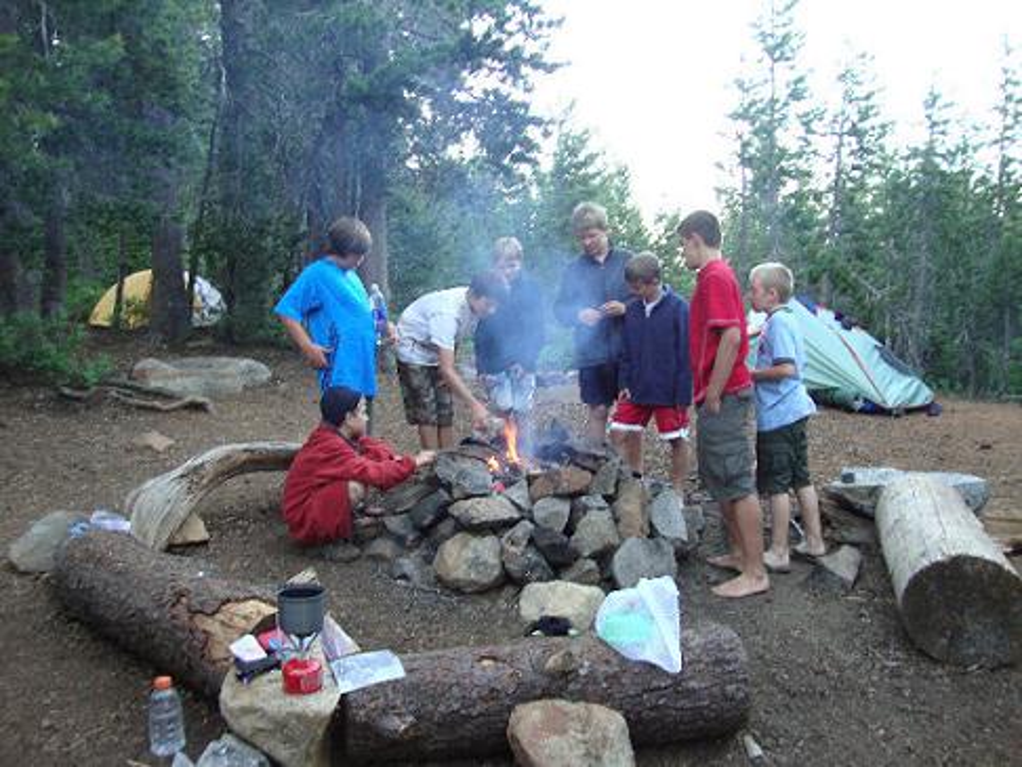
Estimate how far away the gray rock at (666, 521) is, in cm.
451.6
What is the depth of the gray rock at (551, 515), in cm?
445.3
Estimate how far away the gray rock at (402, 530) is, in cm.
458.2
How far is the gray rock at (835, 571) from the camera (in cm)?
437.9
